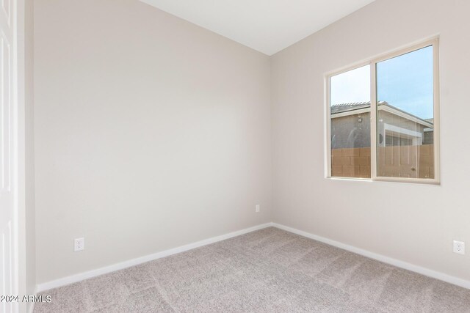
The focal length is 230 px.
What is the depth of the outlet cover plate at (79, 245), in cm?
214.6
